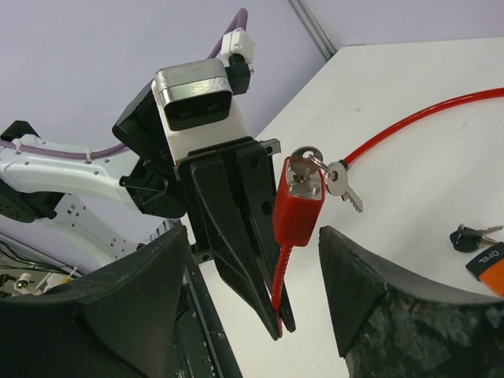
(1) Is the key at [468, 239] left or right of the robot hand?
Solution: right
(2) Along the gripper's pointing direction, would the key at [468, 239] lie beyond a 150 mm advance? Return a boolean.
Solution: false
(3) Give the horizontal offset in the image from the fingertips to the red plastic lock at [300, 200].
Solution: right by 20 mm
